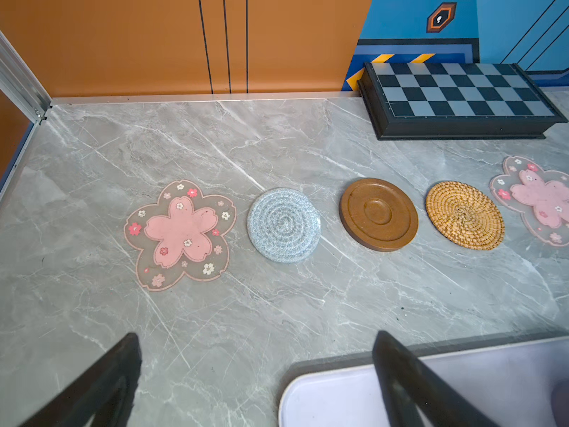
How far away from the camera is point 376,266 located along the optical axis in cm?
33.6

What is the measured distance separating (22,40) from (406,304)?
690mm

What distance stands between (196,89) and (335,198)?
349mm

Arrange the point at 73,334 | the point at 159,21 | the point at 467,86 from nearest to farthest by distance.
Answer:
the point at 73,334 → the point at 159,21 → the point at 467,86

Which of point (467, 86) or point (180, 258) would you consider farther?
point (467, 86)

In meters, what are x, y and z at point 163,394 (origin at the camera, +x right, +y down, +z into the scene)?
(-0.127, 0.176, 0.240)

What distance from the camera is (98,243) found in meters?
0.30

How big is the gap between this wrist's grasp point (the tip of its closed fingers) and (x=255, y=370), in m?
0.20

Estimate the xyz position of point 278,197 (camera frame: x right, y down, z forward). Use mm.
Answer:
(-11, -22, 357)

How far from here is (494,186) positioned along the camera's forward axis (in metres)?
0.42

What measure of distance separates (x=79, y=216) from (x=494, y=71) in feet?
2.54

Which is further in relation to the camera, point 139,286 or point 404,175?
point 404,175

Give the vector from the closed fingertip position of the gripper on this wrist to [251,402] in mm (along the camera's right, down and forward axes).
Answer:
(-24, 134, 155)

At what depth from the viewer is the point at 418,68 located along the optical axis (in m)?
0.49

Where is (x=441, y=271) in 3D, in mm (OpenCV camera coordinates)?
(206, 72, 345)

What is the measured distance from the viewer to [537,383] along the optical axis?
0.30 metres

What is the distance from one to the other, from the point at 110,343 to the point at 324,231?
0.958ft

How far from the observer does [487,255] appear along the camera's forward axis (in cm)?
36.6

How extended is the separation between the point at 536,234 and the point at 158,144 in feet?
1.94

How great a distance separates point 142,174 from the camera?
35.2 cm

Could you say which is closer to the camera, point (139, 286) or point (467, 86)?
point (139, 286)

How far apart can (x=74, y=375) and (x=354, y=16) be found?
0.61 m

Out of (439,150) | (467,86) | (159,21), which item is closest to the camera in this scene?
(159,21)

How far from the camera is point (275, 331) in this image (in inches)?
11.12

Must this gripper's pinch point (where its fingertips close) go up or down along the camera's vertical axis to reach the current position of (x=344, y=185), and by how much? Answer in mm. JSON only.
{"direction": "up", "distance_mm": 92}

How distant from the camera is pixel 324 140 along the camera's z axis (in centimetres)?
43.1

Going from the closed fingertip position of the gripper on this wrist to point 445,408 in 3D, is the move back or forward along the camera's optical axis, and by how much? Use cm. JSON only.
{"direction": "back", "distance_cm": 2.8}
